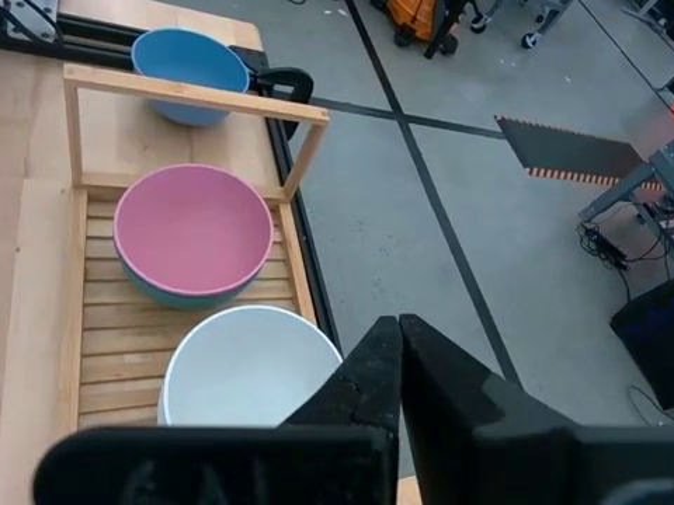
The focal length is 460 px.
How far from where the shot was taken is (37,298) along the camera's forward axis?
44.3cm

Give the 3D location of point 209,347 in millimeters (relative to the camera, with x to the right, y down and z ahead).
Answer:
(-105, 79, 378)

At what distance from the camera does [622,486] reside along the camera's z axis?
34 millimetres

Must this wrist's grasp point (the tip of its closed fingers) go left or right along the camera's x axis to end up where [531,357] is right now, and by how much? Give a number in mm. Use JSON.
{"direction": "right", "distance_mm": 773}

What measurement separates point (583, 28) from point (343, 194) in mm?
4123

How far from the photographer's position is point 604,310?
2.144 metres

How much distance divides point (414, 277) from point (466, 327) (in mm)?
282

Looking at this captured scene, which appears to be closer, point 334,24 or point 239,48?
point 239,48

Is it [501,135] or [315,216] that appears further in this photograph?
[501,135]

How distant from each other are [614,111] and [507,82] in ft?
3.805

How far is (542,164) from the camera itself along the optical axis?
268.2 centimetres

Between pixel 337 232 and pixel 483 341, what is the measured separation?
71.3cm

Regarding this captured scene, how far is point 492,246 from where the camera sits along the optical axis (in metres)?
2.084

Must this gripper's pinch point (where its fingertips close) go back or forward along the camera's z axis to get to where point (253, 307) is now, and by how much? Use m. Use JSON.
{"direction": "forward", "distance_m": 0.282}

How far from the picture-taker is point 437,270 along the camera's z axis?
6.126ft

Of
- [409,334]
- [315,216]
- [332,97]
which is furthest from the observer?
[332,97]

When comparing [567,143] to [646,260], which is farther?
[567,143]

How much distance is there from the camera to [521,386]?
169.7 cm

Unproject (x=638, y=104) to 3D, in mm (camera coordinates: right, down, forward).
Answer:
(2677, -1316, 3915)

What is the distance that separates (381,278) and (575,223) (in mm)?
1400

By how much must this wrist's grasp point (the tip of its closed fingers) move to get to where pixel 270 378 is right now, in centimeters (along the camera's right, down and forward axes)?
(-7.3, 9.3, 29.8)

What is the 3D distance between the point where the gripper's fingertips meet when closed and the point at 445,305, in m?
1.729

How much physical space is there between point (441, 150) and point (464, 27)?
5.303ft

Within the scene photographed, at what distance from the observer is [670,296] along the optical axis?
74.12 inches

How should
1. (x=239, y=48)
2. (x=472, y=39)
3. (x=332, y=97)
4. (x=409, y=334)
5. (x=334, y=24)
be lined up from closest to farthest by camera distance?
(x=409, y=334) → (x=239, y=48) → (x=332, y=97) → (x=334, y=24) → (x=472, y=39)

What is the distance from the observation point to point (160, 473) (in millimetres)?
36

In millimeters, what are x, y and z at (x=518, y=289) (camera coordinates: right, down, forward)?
(812, 167, 1991)
